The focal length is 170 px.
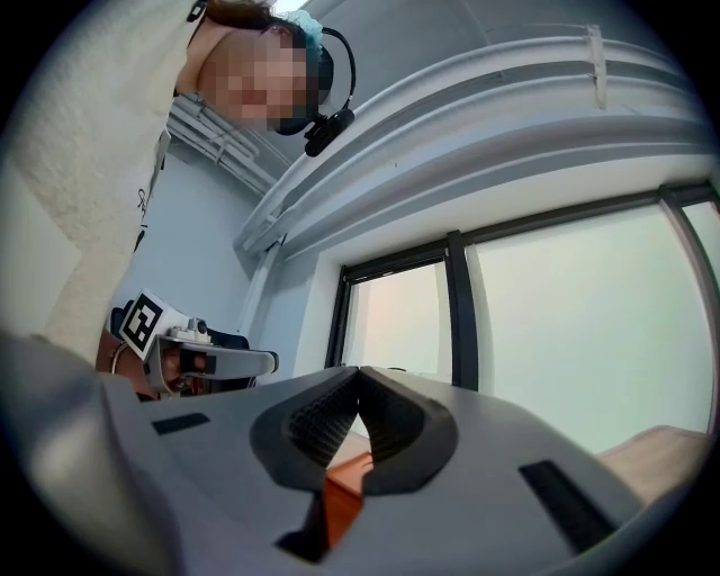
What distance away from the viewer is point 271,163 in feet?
6.067

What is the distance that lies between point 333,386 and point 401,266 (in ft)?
3.537

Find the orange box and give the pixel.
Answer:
[336, 495]

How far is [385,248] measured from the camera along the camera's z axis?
1165 mm

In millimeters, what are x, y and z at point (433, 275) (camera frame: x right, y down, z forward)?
(442, -64, 1000)

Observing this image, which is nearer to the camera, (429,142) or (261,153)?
(429,142)

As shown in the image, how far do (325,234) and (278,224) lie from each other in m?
0.410

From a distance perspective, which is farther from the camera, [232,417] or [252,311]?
[252,311]

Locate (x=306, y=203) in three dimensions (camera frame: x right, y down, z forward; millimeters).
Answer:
(-379, -567, 1072)

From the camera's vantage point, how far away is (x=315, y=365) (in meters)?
1.086

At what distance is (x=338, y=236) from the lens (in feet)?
4.047

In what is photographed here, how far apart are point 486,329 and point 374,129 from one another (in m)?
1.984

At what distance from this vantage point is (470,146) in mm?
637

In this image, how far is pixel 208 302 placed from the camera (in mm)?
1348

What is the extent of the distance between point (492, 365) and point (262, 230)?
2.021 metres

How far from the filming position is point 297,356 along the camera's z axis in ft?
3.265

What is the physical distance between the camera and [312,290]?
1176 millimetres

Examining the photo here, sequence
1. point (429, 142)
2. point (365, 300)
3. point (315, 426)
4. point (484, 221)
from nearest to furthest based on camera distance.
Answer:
point (315, 426)
point (429, 142)
point (484, 221)
point (365, 300)
